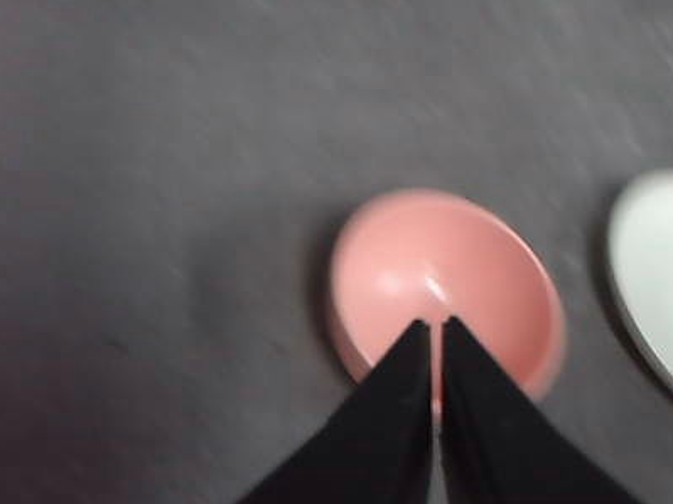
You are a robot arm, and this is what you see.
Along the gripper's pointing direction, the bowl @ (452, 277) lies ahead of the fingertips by 271 mm.
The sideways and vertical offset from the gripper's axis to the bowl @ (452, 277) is 7 mm right and 141 mm down.
